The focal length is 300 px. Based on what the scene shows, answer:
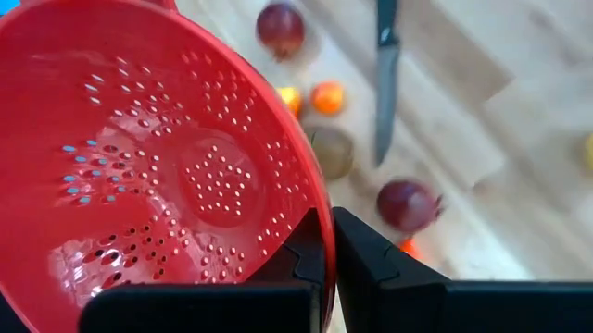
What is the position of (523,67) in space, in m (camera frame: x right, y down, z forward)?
(0.175, -0.080, 0.236)

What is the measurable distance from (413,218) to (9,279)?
247mm

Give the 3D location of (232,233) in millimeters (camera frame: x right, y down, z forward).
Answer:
(-37, 34, 155)

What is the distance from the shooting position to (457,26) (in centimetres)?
25.5

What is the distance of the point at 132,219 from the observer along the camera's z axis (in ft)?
0.515

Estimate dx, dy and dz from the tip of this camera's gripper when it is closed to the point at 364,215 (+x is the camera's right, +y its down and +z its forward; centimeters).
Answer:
(4.8, 2.7, 17.9)

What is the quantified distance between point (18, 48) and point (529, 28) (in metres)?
0.314

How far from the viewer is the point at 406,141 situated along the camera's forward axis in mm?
273

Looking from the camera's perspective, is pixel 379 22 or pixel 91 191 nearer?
pixel 91 191

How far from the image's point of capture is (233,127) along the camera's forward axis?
13.2 cm

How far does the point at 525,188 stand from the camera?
0.237 metres

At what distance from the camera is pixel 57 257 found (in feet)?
0.468

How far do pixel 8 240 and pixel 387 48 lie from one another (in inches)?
11.29

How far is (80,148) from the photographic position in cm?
14.3

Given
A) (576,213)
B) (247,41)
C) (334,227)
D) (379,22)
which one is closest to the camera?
(334,227)

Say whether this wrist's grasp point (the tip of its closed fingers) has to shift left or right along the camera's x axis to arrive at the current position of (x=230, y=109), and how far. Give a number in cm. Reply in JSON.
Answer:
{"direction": "left", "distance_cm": 4.1}

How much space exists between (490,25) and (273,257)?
27.5cm

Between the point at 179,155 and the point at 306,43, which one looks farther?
the point at 306,43

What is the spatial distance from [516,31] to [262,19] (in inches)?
8.49

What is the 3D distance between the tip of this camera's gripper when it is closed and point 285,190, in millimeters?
28

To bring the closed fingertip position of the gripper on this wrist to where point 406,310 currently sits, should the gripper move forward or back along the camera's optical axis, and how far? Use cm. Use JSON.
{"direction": "back", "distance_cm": 6.3}

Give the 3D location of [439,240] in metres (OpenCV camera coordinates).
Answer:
(0.119, 0.063, 0.263)

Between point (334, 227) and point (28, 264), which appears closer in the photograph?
point (334, 227)

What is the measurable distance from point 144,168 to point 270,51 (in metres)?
0.191

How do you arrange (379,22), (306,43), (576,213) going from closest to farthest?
(576,213) → (379,22) → (306,43)

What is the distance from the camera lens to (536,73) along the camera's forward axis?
233mm

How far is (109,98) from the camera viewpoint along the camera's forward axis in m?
0.134
